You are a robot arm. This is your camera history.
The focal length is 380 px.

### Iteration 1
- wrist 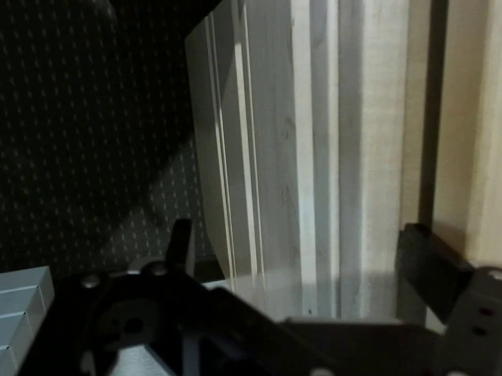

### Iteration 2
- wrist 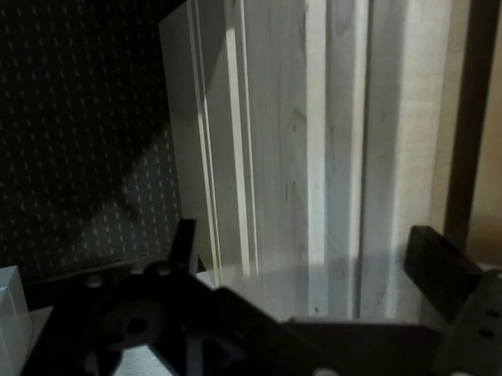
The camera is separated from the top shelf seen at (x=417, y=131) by 15.2 cm.
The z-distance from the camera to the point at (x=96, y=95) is 76.4 cm.
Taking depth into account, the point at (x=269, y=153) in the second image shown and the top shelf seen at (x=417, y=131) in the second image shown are 14.3 cm apart.
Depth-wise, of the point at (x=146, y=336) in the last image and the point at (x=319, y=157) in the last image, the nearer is the point at (x=146, y=336) in the last image.
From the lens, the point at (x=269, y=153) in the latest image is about 28.6 cm away.
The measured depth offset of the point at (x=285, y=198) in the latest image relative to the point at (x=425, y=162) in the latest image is 11.6 cm.
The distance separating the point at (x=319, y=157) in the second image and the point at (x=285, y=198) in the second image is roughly 6.1 cm.
